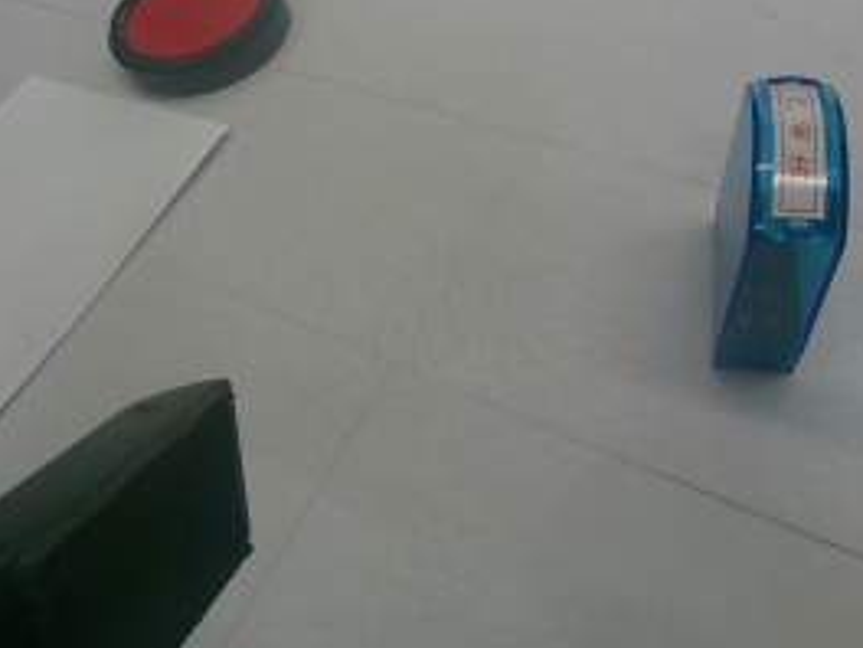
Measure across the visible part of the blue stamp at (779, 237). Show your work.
Actual span ≈ 7.1 cm
Opposite edges: (768, 373), (793, 76)
Span in the image = √((793 − 768)² + (373 − 76)²) = 298 px
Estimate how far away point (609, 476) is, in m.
0.178
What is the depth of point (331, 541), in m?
0.180
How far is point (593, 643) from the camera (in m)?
0.161
